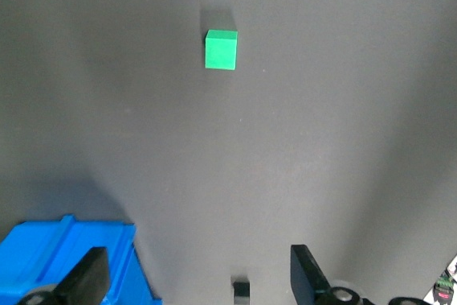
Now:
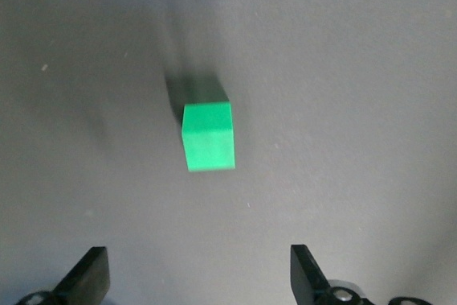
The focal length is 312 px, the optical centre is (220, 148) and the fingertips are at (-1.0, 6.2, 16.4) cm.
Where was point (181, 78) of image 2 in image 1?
[209, 10]
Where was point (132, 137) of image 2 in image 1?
[171, 48]
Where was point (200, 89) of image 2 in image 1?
[220, 19]
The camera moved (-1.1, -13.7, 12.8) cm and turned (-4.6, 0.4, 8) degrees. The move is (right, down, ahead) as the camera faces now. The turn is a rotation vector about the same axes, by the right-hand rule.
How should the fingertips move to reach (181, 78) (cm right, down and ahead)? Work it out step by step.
Match in image 1: (209, 10)
Lens distortion: small
Without the rotation = (209, 10) rotated by (4.6, -0.4, -8) degrees = (185, -18)
Parallax in y = -18 − 78 = -96 px
Pixels from centre = -18 − 148 = -166 px
Depth = (focal length × move down − pixels from centre × move ahead) / parallax = (312 × (-13.7) − (-166) × 12.8) / (-96) = (-4274.4 − (-2124.8)) / (-96) = -2149.6 / (-96) = 22.4 cm
Right of the camera = (x − centre x) × depth / focal length = (181 − 220) × 22.4 / 312 = -2.8 cm
Down from the camera = (y − centre y) × depth / focal length = (78 − 148) × 22.4 / 312 = -5.0 cm
Offset = (right, down, depth) − fingertips = (-2.8, -5.0, 22.4) − (-1.0, 6.2, 16.4) = (-1.8, -11.2, 6.0) cm
Between the fingers? no
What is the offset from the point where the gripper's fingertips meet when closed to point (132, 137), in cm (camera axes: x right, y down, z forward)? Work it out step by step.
Match in image 1: (171, 48)
Lens distortion: small
Without the rotation = (171, 48) rotated by (4.6, -0.4, -8) degrees = (152, 28)
Parallax in y = 28 − 137 = -109 px
Pixels from centre = 28 − 148 = -120 px
Depth = (focal length × move down − pixels from centre × move ahead) / parallax = (312 × (-13.7) − (-120) × 12.8) / (-109) = (-4274.4 − (-1536)) / (-109) = -2738.4 / (-109) = 25.1 cm
Right of the camera = (x − centre x) × depth / focal length = (132 − 220) × 25.1 / 312 = -7.1 cm
Down from the camera = (y − centre y) × depth / focal length = (137 − 148) × 25.1 / 312 = -0.9 cm
Offset = (right, down, depth) − fingertips = (-7.1, -0.9, 25.1) − (-1.0, 6.2, 16.4) = (-6.1, -7.1, 8.7) cm
Between the fingers? no
